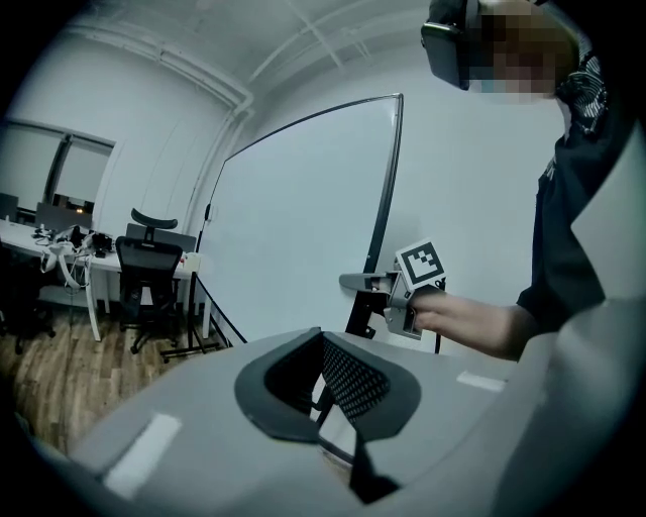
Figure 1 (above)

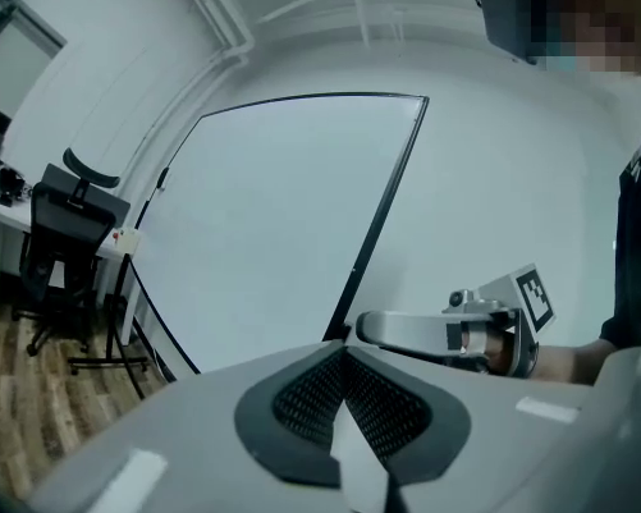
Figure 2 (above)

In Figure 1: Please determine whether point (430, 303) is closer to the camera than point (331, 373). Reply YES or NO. NO.
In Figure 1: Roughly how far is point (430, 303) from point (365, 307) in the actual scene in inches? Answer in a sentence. A string stretched from point (430, 303) to point (365, 307) would measure 4.6 inches.
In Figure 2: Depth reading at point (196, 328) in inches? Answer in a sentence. Seen from the camera, point (196, 328) lies at a depth of 20.4 inches.
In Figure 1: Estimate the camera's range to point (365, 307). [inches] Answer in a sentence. Looking through the camera, point (365, 307) is about 11.0 inches away.
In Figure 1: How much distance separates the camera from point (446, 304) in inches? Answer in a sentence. The camera sees point (446, 304) at a depth of 7.6 inches.
